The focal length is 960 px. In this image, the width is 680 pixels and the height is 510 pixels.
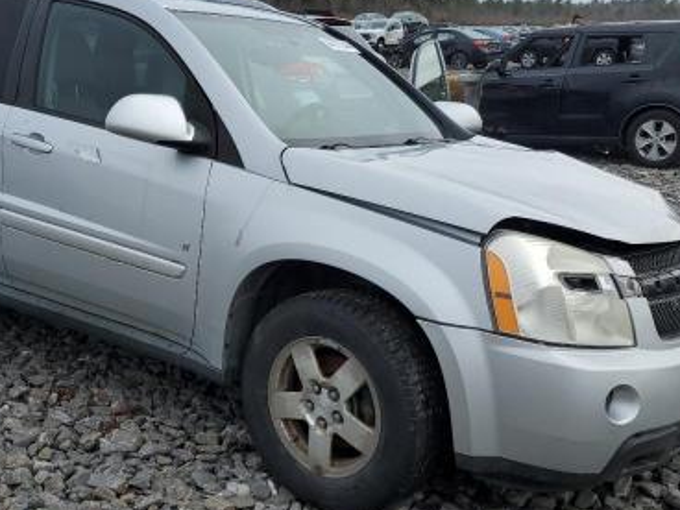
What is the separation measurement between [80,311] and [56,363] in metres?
0.75

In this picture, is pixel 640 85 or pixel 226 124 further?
pixel 640 85

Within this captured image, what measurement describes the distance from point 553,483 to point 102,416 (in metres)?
1.92

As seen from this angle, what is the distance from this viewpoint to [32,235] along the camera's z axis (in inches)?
151

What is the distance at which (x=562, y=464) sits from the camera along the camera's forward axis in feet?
9.54

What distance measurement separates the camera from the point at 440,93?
11.4 m

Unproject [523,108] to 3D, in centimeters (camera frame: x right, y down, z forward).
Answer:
(231, -186, 1231)

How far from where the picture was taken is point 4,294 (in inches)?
161

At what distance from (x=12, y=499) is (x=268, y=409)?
3.12ft

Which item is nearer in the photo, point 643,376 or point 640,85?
point 643,376

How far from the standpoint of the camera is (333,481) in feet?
10.5

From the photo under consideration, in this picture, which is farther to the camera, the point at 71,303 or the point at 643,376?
the point at 71,303

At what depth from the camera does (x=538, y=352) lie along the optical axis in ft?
9.30

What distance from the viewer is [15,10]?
13.5 ft

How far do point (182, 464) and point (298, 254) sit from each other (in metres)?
1.03

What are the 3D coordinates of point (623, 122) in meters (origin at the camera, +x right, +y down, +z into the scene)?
(3.35, -1.57, 11.64)

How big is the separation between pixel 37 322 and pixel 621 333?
3.18 m

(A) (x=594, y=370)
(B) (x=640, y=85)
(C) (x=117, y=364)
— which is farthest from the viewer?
(B) (x=640, y=85)

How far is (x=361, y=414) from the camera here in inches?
125

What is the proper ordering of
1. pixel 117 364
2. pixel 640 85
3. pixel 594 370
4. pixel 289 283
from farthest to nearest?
pixel 640 85
pixel 117 364
pixel 289 283
pixel 594 370

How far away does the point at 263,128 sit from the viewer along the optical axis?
340cm

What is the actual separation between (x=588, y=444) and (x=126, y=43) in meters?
2.29

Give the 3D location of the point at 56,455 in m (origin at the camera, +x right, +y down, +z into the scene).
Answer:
(-1.09, 0.77, 3.62)
